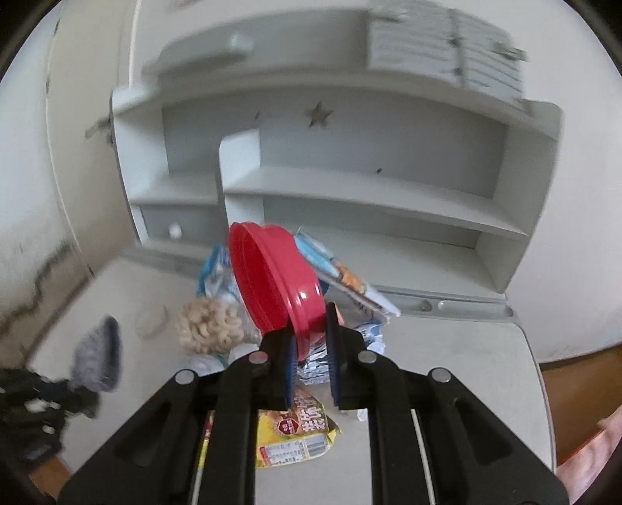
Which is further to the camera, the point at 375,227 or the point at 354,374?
the point at 375,227

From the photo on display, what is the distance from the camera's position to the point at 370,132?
1.220ft

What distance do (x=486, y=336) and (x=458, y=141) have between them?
332 millimetres

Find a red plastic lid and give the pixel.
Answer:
(272,280)

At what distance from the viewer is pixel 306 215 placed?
1.603 ft

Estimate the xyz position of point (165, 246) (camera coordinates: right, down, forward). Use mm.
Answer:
(-296, -16, 413)

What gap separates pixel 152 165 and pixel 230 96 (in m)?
0.25

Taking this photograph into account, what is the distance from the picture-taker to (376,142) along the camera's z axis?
38.0 cm

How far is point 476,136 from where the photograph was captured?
0.32 meters

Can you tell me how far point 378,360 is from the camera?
0.07 m

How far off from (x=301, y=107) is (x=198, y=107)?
22.5 centimetres

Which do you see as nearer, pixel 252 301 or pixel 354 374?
pixel 354 374

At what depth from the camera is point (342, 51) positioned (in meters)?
0.29

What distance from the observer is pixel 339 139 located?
39.0 centimetres

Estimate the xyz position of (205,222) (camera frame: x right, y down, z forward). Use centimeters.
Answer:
(-19.0, -5.7, 39.1)

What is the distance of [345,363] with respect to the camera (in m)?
0.07

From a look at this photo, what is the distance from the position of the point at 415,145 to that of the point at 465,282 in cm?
25.5

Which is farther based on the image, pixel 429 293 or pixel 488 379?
pixel 429 293
